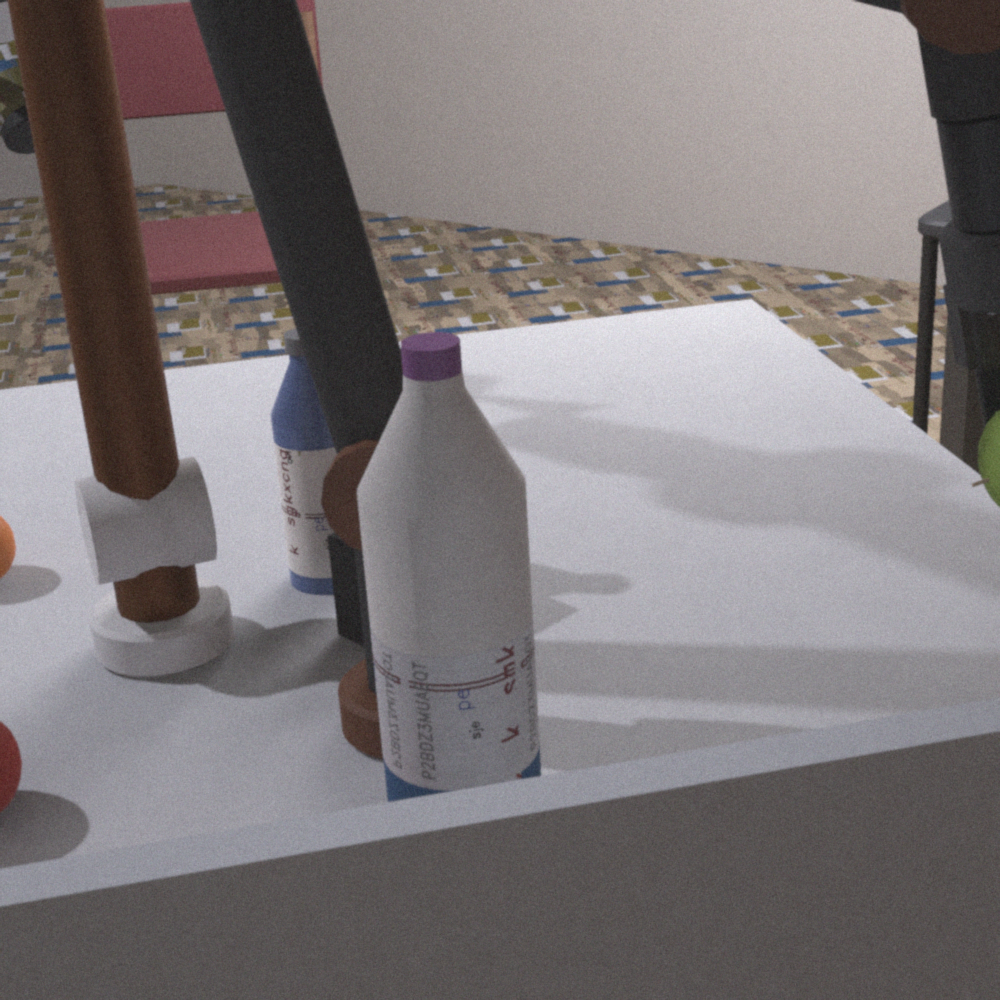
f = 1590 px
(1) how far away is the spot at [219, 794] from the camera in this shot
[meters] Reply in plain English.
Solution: Approximately 0.991 meters.
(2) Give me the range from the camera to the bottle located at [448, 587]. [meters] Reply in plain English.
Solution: About 0.804 meters from the camera.
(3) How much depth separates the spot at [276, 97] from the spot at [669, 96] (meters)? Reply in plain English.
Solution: About 3.299 meters further away.
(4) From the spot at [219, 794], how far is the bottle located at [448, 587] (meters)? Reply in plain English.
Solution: Close to 0.277 meters.
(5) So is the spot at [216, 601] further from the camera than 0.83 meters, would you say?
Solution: Yes.
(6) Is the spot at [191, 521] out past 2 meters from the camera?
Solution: No.
